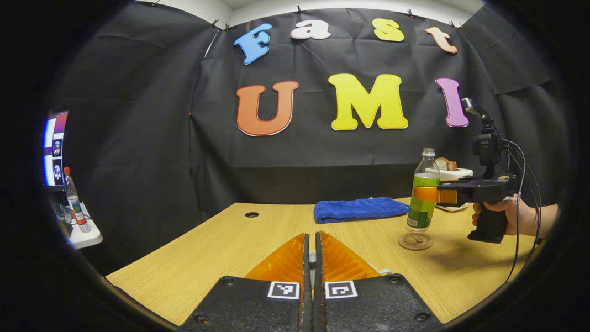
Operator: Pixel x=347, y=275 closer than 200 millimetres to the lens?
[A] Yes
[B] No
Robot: [A] Yes
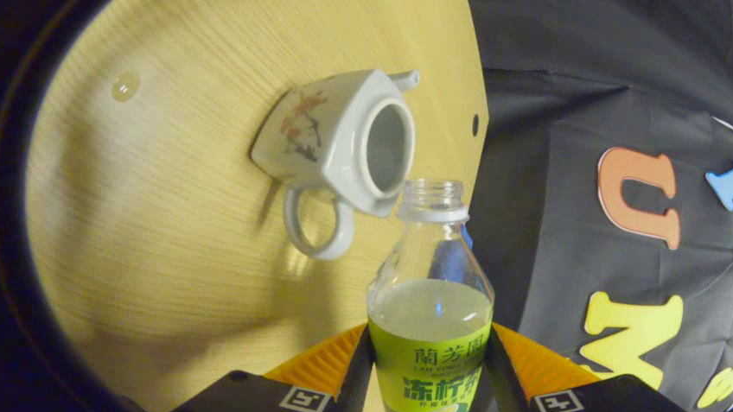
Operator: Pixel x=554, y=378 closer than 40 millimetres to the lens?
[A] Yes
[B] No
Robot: [B] No
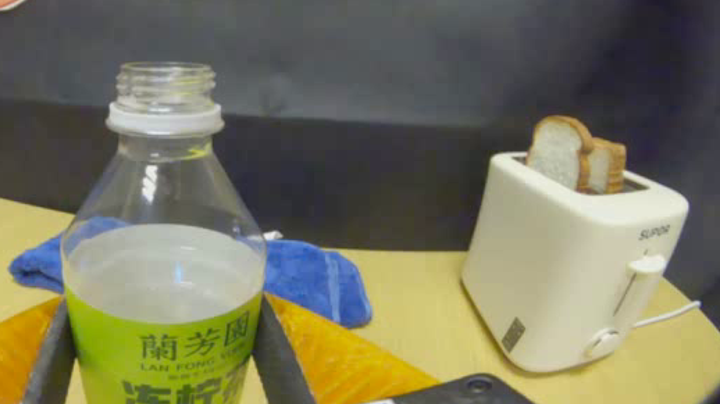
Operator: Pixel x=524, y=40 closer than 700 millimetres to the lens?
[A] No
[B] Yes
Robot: [B] Yes
